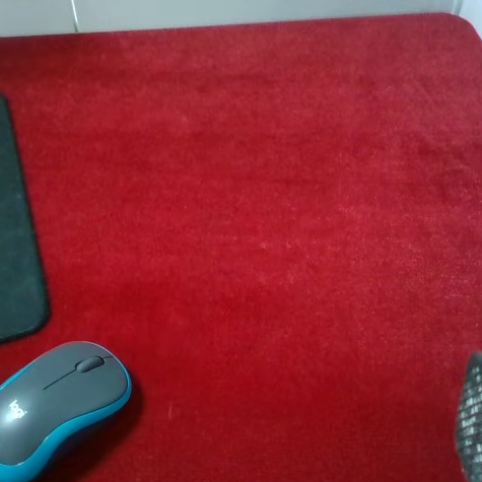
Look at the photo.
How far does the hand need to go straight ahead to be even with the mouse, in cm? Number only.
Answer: 19.4
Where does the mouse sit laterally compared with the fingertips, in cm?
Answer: 7.6 to the left
